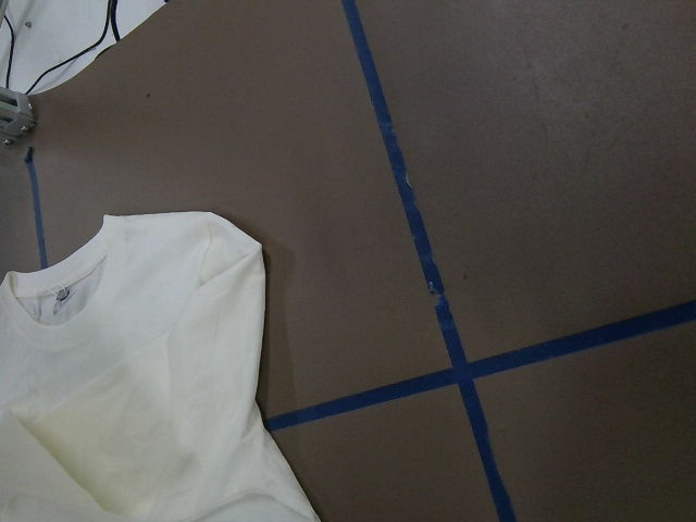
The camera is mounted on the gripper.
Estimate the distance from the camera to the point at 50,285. 52.4 centimetres
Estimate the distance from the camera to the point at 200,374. 41.6 centimetres
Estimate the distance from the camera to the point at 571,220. 29.9 centimetres
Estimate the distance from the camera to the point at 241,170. 42.0 centimetres
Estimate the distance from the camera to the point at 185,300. 43.6 centimetres
